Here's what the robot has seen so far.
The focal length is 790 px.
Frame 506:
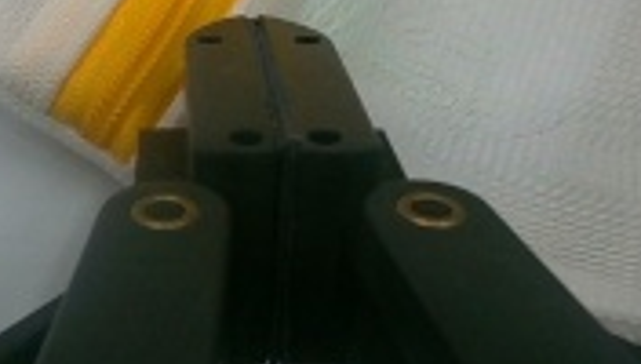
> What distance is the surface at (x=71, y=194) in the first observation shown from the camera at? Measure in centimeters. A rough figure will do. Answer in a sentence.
The surface at (x=71, y=194) in the first observation shown is at a depth of 10 centimeters.
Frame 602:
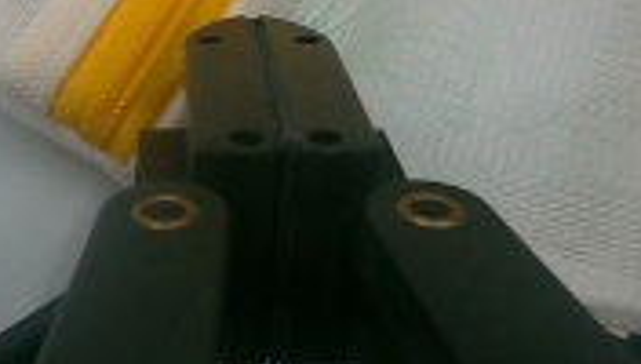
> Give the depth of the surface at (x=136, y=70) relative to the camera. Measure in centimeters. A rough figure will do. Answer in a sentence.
Looking through the camera, the surface at (x=136, y=70) is about 10 centimeters away.
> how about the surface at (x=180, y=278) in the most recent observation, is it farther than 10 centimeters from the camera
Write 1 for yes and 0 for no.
0
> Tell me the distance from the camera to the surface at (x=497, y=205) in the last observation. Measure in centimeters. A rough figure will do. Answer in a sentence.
The camera is separated from the surface at (x=497, y=205) in the last observation by 10 centimeters.
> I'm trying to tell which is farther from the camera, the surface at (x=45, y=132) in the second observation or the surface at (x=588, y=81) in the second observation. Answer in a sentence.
Out of the surface at (x=45, y=132) in the second observation and the surface at (x=588, y=81) in the second observation, the one further from the camera is the surface at (x=588, y=81) in the second observation.
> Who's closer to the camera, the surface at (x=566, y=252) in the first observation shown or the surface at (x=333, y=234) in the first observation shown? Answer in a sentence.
Between the surface at (x=566, y=252) in the first observation shown and the surface at (x=333, y=234) in the first observation shown, the lens is nearest to the surface at (x=333, y=234) in the first observation shown.
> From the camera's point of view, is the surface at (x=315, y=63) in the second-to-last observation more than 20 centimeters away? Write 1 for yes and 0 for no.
0
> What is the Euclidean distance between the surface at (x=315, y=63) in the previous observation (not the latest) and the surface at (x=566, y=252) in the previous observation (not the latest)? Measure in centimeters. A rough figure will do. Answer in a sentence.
The estimated distance from the surface at (x=566, y=252) in the previous observation (not the latest) to the surface at (x=315, y=63) in the previous observation (not the latest) is 4 centimeters.
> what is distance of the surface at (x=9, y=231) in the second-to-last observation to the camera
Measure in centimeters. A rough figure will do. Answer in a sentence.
The image puts the surface at (x=9, y=231) in the second-to-last observation at a depth of 10 centimeters.
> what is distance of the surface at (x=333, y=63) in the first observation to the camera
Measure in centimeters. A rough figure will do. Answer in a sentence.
By my estimate, the surface at (x=333, y=63) in the first observation is 9 centimeters from the camera.
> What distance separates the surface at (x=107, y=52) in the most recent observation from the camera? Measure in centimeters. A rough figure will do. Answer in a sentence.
The estimated depth of the surface at (x=107, y=52) in the most recent observation from the camera is 10 centimeters.
